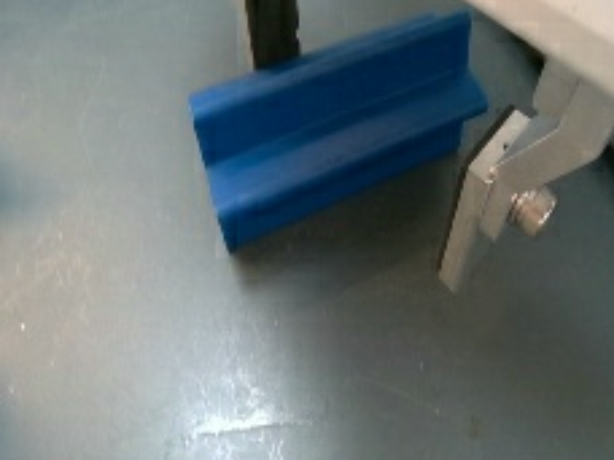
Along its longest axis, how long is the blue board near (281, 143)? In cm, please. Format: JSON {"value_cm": 9.9}
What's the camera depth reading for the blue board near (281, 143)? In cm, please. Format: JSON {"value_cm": 14.5}
